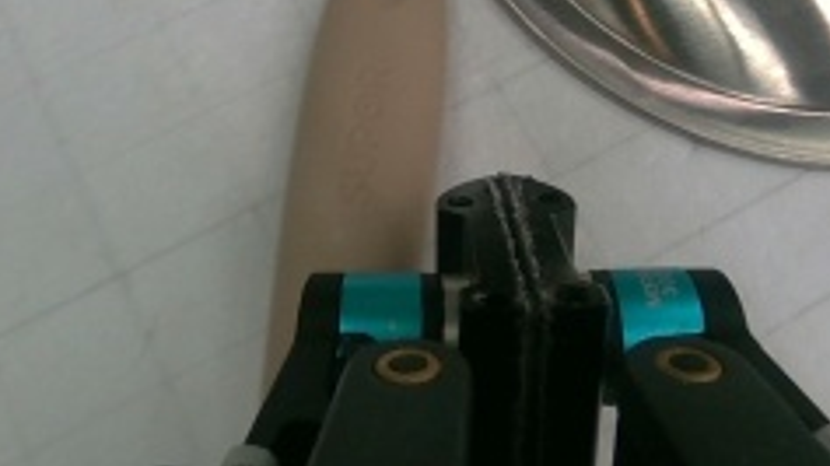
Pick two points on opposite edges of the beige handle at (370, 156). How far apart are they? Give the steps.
True size ≈ 2.2 cm
Edges: (296, 146), (435, 165)
Size in the image = √((435 − 296)² + (165 − 146)²) = 140 px
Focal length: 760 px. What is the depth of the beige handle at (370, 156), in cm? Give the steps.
Distance from the camera = focal length × true size ÷ size in the image = 760 × 2.2 ÷ 140 = 11.9 cm
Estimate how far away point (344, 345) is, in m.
0.07
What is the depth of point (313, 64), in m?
0.12
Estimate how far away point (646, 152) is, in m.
0.13
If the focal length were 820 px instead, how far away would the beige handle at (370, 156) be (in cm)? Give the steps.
Distance from the camera = focal length × true size ÷ size in the image = 820 × 2.2 ÷ 140 = 12.9 cm
